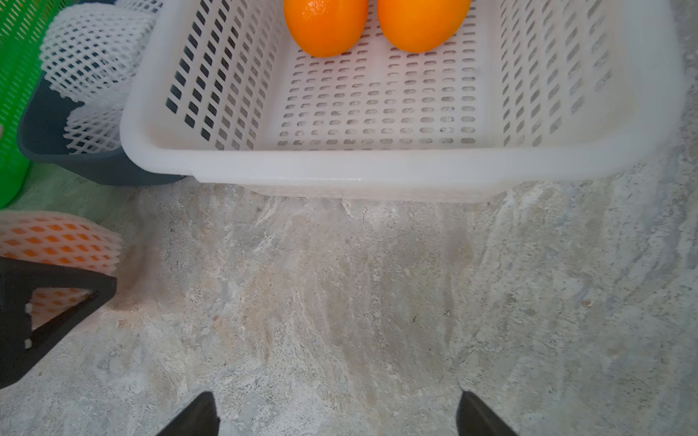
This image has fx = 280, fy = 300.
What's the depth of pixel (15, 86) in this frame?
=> The camera is 32.2 centimeters from pixel (15, 86).
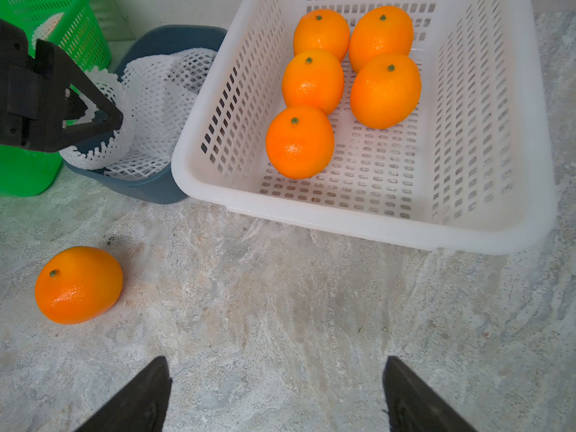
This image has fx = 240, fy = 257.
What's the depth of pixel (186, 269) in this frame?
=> The camera is 27.4 centimeters from pixel (186, 269).
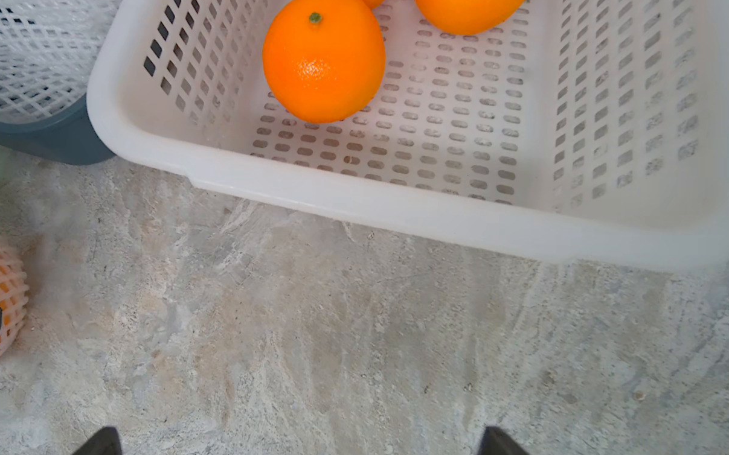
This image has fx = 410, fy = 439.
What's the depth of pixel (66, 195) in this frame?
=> The camera is 25.8 centimeters from pixel (66, 195).
